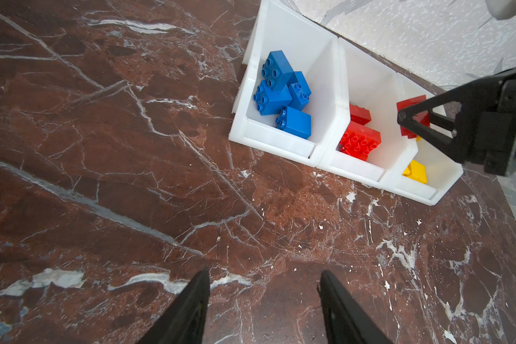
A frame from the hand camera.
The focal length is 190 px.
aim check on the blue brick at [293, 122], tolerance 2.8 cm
no
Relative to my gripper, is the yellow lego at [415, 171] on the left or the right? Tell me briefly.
Looks like right.
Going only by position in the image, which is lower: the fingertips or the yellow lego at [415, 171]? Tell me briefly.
In the image, the fingertips appear lower than the yellow lego at [415, 171].
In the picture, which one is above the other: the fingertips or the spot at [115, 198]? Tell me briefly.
In the picture, the spot at [115, 198] is above the fingertips.
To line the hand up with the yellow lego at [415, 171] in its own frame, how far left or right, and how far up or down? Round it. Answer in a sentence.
It's 26 cm to the right and 6 cm down.
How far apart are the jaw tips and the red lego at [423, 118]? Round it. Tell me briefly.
25 cm, roughly.
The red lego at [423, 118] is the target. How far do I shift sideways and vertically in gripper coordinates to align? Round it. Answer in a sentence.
The sideways and vertical offset from the gripper's axis to the red lego at [423, 118] is 19 cm to the right and 4 cm up.
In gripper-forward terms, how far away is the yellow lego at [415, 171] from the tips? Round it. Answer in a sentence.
It's 23 cm.
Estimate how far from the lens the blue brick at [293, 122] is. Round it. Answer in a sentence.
Its depth is about 26 cm.
